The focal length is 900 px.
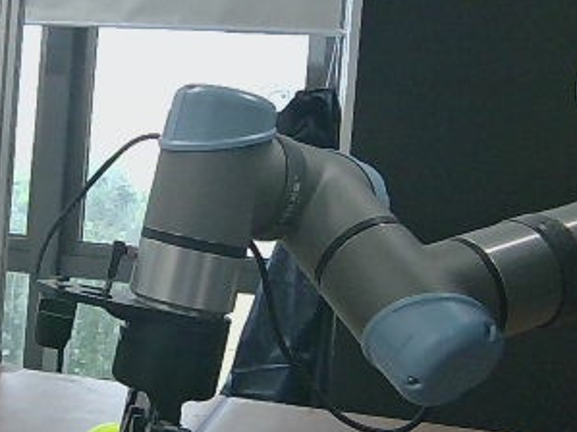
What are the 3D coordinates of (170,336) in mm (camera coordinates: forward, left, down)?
(565, 74, 77)

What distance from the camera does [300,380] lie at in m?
2.321

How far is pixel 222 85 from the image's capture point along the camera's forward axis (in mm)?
589

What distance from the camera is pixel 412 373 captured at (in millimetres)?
547

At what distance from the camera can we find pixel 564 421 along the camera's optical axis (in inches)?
84.37

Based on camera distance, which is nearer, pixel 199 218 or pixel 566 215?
pixel 199 218

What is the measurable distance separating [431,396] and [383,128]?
1.770m

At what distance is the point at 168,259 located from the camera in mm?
573

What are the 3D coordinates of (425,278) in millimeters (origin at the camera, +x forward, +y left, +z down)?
(573, -84, 39)

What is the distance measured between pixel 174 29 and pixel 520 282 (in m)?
2.061

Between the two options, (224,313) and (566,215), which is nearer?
(224,313)

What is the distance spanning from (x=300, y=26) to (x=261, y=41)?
28.5 cm

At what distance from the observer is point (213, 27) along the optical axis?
8.253 ft

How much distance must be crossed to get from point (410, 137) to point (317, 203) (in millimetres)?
1697

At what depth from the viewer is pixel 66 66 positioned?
2.768 meters

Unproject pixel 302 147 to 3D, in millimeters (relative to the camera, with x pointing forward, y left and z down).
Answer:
(636, -9, -48)

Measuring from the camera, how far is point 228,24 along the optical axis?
2.512 meters

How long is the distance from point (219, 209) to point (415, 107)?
69.59 inches

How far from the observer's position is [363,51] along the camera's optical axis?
2305 millimetres

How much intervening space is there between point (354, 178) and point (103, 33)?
2.310m
